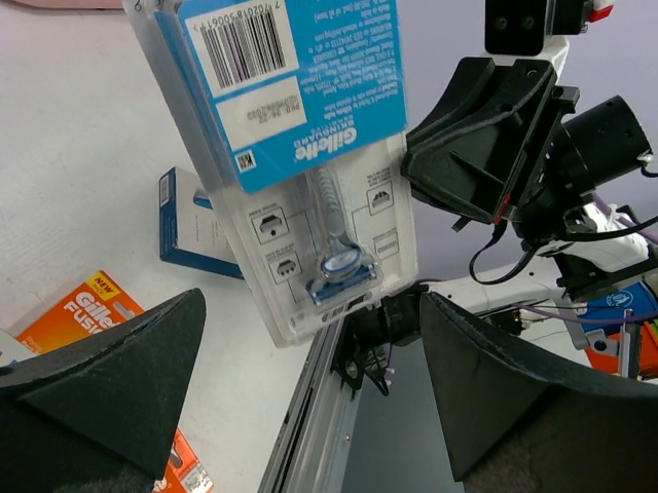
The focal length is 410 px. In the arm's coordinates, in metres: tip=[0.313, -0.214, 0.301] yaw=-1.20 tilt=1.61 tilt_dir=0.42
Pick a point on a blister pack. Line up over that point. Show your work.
Blister pack: pixel (284, 89)
Going straight down, the gripper lands at: (16, 445)
Gap right in the image ~ -0.048 m (measured parallel to the ground, though from here the point appears right of the landing spot)
Gap up in the image ~ 0.055 m
Image right, in the arm's axes = (cos(yaw), sin(yaw)) = (cos(-1.20), sin(-1.20)) = (0.362, -0.932)
Image up, in the arm's axes = (-sin(yaw), cos(yaw)) = (0.932, 0.362)
Move = gap right * image right + gap up * image up = -0.048 * (0.362, -0.932) + 0.055 * (0.932, 0.362) = (0.034, 0.065) m
New position = tip + move = (0.313, -0.214) + (0.034, 0.065) = (0.347, -0.149) m
Distance to move = sqrt(0.034**2 + 0.065**2) = 0.073 m
Lined up to begin with (within 0.02 m)? 0.073 >= 0.02, so no
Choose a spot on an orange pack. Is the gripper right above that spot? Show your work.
Orange pack: pixel (97, 305)
Going straight down, the gripper lands at: (16, 445)
Gap right in the image ~ 0.001 m
Gap up in the image ~ 0.109 m
Image right, in the arm's axes = (cos(yaw), sin(yaw)) = (cos(-1.20), sin(-1.20)) = (0.362, -0.932)
Image up, in the arm's axes = (-sin(yaw), cos(yaw)) = (0.932, 0.362)
Move = gap right * image right + gap up * image up = 0.001 * (0.362, -0.932) + 0.109 * (0.932, 0.362) = (0.102, 0.039) m
New position = tip + move = (0.313, -0.214) + (0.102, 0.039) = (0.415, -0.175) m
Distance to move = sqrt(0.102**2 + 0.039**2) = 0.109 m
Lined up (within 0.02 m)? 0.109 >= 0.02, so no
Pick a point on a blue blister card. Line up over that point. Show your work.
Blue blister card: pixel (302, 77)
Going straight down, the gripper lands at: (16, 445)
Gap right in the image ~ -0.046 m (measured parallel to the ground, though from here the point appears right of the landing spot)
Gap up in the image ~ 0.060 m
Image right, in the arm's axes = (cos(yaw), sin(yaw)) = (cos(-1.20), sin(-1.20)) = (0.362, -0.932)
Image up, in the arm's axes = (-sin(yaw), cos(yaw)) = (0.932, 0.362)
Move = gap right * image right + gap up * image up = -0.046 * (0.362, -0.932) + 0.060 * (0.932, 0.362) = (0.039, 0.065) m
New position = tip + move = (0.313, -0.214) + (0.039, 0.065) = (0.352, -0.149) m
Distance to move = sqrt(0.039**2 + 0.065**2) = 0.076 m
Lined up to begin with (within 0.02 m)? 0.076 >= 0.02, so no
